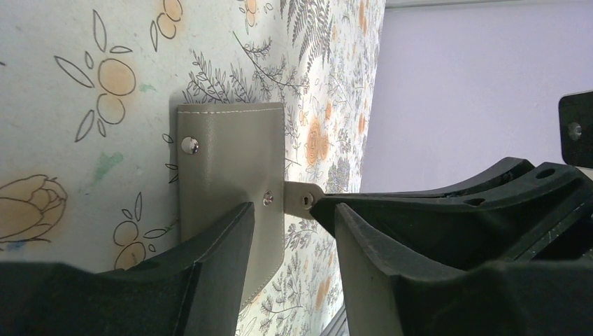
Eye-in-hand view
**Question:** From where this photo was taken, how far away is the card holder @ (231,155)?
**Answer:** about 13 cm

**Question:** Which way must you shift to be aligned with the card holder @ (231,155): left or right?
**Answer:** left

